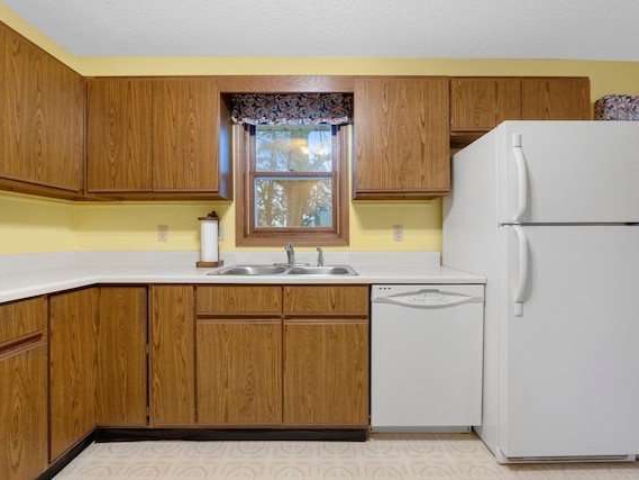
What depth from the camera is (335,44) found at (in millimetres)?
2284

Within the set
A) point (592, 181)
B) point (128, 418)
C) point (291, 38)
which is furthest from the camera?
point (291, 38)

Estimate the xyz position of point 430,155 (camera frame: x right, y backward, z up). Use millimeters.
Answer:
(681, -2152, 514)

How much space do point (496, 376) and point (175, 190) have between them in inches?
80.9

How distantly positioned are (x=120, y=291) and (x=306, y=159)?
1468 mm

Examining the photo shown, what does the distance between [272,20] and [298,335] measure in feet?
5.87

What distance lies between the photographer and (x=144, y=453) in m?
1.84

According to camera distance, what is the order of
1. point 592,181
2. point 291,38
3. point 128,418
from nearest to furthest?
point 592,181, point 128,418, point 291,38

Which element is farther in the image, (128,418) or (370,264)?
(370,264)

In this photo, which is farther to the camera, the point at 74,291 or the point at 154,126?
the point at 154,126

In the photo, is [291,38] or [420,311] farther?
[291,38]

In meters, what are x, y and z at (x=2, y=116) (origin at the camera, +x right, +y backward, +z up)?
(-1.42, -1.62, 0.55)

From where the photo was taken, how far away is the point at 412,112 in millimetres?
2150

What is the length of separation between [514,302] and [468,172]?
781 mm

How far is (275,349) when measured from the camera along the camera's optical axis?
1.88 meters

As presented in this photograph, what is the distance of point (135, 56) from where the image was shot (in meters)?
2.45

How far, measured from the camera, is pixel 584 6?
1909 millimetres

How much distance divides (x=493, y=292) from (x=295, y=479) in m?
1.30

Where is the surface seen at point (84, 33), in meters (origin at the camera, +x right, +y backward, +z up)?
(-1.43, -2.18, 1.26)

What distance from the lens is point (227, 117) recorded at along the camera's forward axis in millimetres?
2381

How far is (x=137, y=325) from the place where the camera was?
6.19 feet

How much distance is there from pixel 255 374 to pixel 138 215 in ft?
4.75

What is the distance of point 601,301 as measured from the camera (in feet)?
5.31
